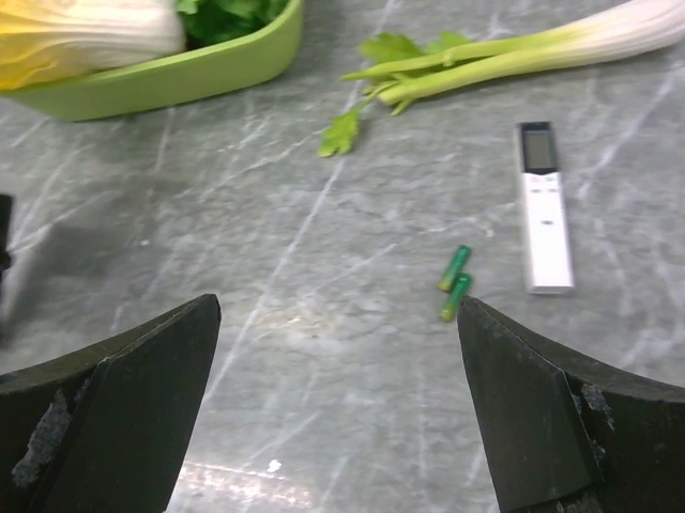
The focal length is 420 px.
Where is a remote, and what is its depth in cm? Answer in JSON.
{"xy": [546, 230], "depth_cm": 33.8}
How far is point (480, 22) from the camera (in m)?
0.445
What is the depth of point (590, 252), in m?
0.351
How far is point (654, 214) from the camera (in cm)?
35.3
